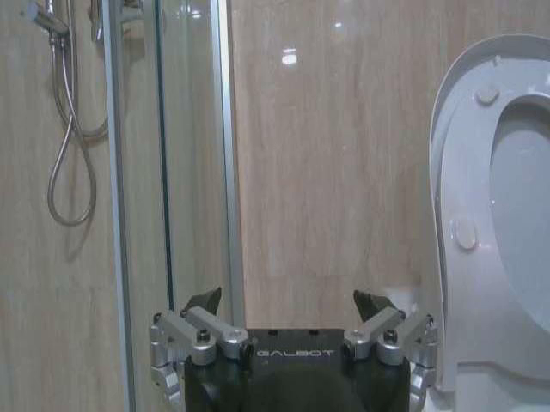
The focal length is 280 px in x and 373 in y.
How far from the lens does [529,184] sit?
51.0cm

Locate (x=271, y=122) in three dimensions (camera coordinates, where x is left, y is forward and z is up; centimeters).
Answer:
(1.2, 82.0, 18.9)

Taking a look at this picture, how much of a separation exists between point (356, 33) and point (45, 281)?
1.104 m

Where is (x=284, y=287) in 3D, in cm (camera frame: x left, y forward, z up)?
(-2.2, 79.3, -16.8)

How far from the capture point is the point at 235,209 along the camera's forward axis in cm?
81.0

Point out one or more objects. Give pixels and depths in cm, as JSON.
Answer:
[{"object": "lid", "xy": [454, 129], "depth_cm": 49.6}]

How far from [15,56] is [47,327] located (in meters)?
0.663

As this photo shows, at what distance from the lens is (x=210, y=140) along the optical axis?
74.2 centimetres

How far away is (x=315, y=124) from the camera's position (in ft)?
2.654

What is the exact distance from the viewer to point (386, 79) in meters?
0.798

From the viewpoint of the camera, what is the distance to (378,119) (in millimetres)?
795

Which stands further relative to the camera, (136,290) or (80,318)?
(80,318)

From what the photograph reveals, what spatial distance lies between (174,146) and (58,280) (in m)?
0.709

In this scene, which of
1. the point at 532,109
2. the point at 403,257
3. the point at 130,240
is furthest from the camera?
the point at 403,257

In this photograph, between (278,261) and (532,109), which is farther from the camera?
(278,261)

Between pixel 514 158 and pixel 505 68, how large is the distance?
0.422 ft

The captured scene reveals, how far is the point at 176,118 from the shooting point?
1.559ft

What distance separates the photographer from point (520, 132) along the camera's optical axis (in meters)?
0.524
